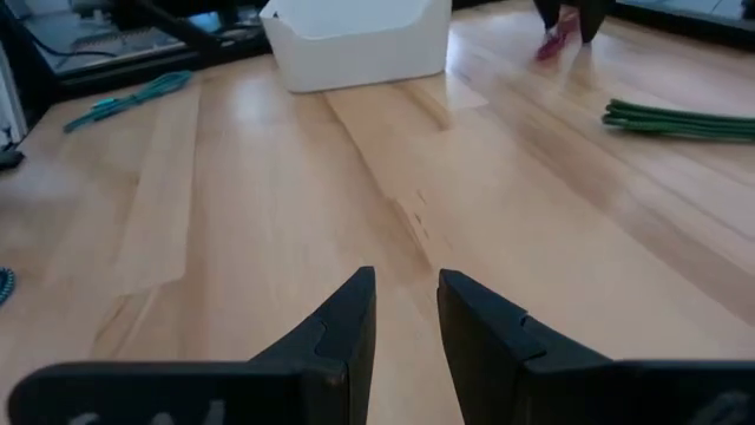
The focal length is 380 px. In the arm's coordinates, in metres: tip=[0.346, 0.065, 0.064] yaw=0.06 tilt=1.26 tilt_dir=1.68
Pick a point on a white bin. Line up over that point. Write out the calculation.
White bin: at (347, 43)
Going straight down, the gripper lands at: (427, 406)
Gap right in the image ≈ -0.042 m
Gap up in the image ≈ 0.327 m
Image right, in the arm's axes = (cos(yaw), sin(yaw)) = (cos(0.06), sin(0.06)) = (0.998, 0.060)
Image up, in the arm's axes = (-sin(yaw), cos(yaw)) = (-0.060, 0.998)
Move = gap right * image right + gap up * image up = -0.042 * (0.998, 0.060) + 0.327 * (-0.060, 0.998) = (-0.062, 0.324) m
Target = tip + move = (0.346, 0.065) + (-0.062, 0.324) = (0.284, 0.389) m
Distance to move = sqrt((-0.062)^2 + 0.324^2) = 0.330 m
Already lined up (within 0.02 m)? 0.330 >= 0.02, so no
